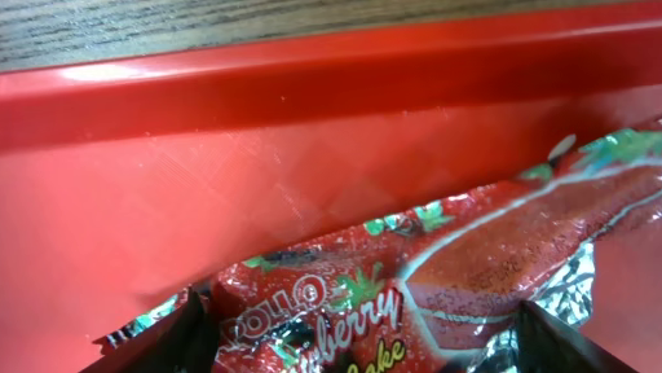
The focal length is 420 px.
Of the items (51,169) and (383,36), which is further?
(51,169)

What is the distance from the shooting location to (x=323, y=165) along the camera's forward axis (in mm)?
97

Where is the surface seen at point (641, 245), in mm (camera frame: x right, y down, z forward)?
(73, 14, 93)

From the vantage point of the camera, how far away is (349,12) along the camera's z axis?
0.298ft

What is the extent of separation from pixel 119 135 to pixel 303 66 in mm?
50

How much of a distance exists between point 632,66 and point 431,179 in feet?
0.154

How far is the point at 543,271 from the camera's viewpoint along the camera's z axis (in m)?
0.085

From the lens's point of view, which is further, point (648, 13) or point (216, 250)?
point (216, 250)

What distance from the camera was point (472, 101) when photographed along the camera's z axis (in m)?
0.089

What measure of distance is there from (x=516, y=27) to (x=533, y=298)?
5.5 centimetres

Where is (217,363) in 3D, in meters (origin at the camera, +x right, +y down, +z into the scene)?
(-0.024, 0.038, 0.094)

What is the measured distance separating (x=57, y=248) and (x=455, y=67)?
10.3 centimetres

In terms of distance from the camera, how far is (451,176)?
0.307 ft

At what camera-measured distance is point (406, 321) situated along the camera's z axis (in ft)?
0.288

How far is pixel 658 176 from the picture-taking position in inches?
3.15

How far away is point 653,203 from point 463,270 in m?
0.042

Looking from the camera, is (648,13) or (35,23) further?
(35,23)

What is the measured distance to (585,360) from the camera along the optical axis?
0.064 metres

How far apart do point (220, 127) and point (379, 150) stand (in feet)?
0.119

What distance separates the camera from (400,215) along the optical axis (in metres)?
0.091

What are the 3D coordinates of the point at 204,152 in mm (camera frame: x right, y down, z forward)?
(-29, -8, 99)
